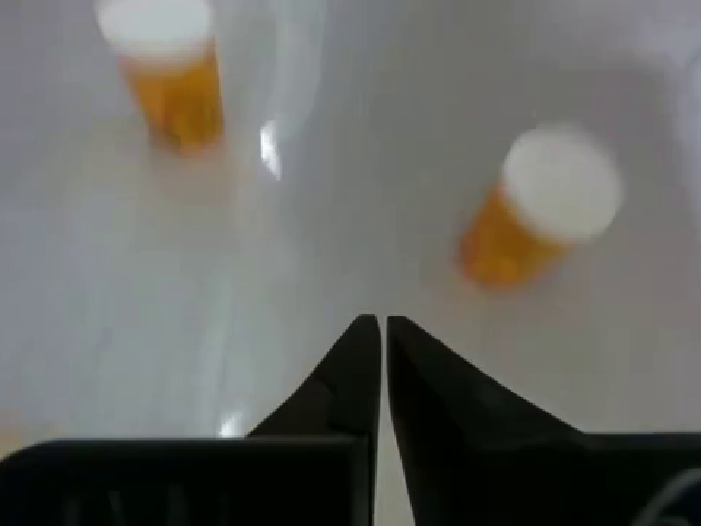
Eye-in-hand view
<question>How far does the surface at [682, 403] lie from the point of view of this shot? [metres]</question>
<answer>About 0.217 m</answer>
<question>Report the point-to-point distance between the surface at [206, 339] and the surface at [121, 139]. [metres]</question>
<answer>About 0.118 m</answer>
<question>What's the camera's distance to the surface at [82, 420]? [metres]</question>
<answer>About 0.188 m</answer>
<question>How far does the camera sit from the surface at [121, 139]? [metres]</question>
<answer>About 0.243 m</answer>
